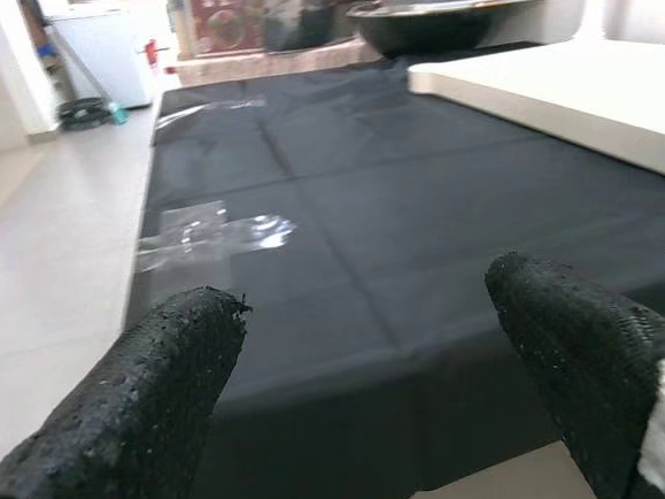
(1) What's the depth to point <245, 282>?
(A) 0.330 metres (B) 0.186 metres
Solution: (A) 0.330 metres
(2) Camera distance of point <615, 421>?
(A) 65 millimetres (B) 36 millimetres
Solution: (A) 65 millimetres
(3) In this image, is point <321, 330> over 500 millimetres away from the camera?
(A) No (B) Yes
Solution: (A) No
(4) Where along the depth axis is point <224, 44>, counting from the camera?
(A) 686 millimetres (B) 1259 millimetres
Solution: (B) 1259 millimetres
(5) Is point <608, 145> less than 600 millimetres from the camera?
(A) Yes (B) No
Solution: (A) Yes
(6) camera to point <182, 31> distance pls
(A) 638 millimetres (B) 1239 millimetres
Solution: (B) 1239 millimetres
